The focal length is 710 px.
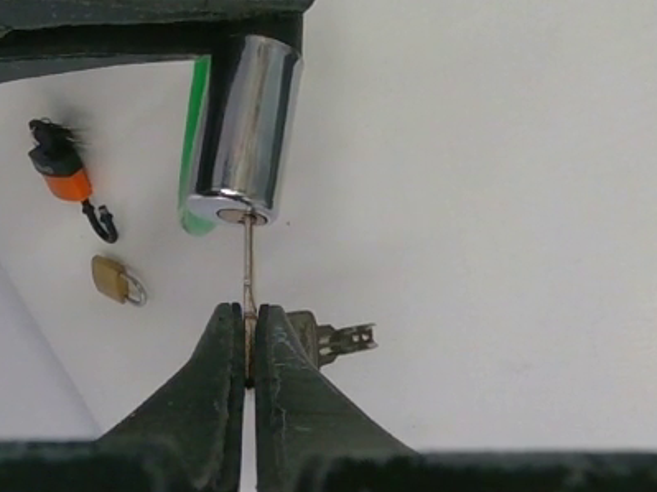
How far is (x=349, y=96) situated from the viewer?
368 millimetres

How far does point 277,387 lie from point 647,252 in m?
0.265

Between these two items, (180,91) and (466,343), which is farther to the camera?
(180,91)

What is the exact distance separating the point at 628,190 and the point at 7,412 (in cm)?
64.6

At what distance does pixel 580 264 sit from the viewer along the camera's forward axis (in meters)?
0.339

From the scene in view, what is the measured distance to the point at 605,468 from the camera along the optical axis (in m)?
0.035

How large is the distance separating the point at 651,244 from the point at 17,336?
645 millimetres

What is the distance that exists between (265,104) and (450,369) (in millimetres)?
294

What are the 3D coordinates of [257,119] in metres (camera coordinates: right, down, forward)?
(-0.016, -0.028, 0.153)

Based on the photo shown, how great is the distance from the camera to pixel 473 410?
1.384 feet

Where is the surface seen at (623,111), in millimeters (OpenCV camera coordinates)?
(118, -55, 296)

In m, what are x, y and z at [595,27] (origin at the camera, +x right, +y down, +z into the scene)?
(0.104, -0.086, 0.286)

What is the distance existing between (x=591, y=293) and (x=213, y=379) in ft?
0.920

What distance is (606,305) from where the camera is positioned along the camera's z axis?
1.117 ft

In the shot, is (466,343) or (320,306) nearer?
(466,343)

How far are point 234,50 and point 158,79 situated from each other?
0.313 metres

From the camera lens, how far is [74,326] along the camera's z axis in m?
0.690

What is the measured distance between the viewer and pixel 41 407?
742mm

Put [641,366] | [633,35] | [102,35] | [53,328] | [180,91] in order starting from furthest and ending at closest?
[53,328] > [180,91] > [641,366] > [633,35] > [102,35]

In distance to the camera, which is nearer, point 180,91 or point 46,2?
point 46,2

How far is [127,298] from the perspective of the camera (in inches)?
23.29

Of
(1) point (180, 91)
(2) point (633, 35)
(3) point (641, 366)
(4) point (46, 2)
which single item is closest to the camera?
(4) point (46, 2)

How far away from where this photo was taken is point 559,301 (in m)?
0.354
